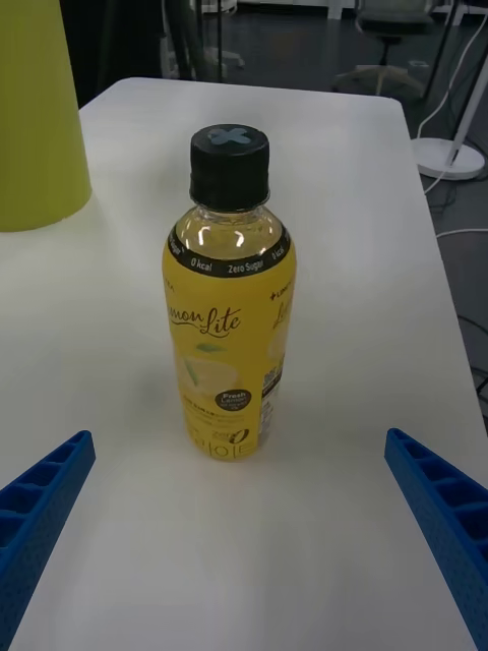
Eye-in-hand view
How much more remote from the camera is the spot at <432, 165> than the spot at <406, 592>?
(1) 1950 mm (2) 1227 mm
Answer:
(1) 1950 mm
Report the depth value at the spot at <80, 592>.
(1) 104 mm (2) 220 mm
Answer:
(2) 220 mm
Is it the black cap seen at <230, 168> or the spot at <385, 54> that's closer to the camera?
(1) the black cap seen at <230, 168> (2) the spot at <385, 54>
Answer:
(1) the black cap seen at <230, 168>
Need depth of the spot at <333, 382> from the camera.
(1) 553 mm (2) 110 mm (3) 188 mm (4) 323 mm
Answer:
(4) 323 mm
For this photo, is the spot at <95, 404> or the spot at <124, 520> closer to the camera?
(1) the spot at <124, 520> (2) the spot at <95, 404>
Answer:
(1) the spot at <124, 520>
